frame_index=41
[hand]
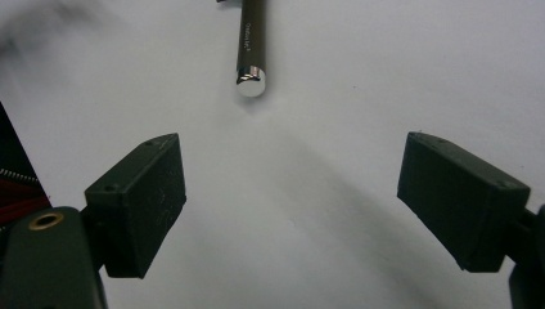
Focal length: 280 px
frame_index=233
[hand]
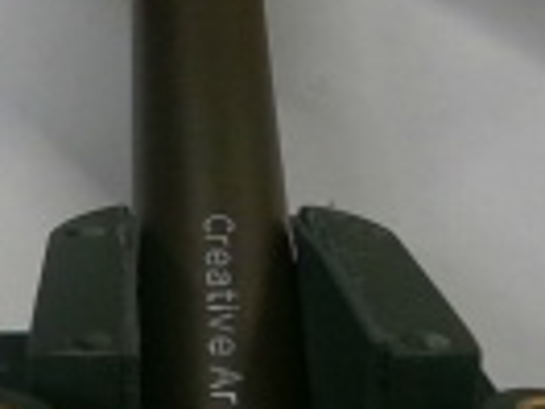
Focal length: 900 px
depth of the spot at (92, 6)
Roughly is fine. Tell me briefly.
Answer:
Roughly 196 mm.
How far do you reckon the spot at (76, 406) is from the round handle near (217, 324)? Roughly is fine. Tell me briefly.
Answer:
About 18 mm apart.
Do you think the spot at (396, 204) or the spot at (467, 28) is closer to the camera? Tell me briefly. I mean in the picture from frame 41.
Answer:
The spot at (396, 204) is closer to the camera.
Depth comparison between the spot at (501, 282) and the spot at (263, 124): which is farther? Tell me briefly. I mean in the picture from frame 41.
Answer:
The spot at (263, 124) is the farther one.
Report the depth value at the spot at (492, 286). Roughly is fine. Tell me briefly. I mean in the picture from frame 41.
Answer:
The depth is 106 mm.
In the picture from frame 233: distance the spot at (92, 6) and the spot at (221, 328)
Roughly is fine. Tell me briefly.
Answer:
Around 129 mm.
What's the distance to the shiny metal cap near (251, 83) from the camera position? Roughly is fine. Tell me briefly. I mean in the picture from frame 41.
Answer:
About 168 mm.
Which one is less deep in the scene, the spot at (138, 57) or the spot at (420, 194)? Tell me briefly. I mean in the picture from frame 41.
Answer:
Should be the spot at (420, 194).
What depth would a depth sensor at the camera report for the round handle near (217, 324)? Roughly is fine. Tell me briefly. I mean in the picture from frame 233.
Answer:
Around 84 mm.
